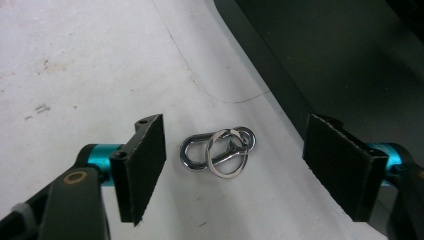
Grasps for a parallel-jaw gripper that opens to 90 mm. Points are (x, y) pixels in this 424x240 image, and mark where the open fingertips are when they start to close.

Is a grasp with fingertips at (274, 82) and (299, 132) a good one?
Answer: No

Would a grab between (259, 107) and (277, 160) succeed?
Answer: No

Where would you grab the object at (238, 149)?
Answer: [[167, 159], [265, 136]]

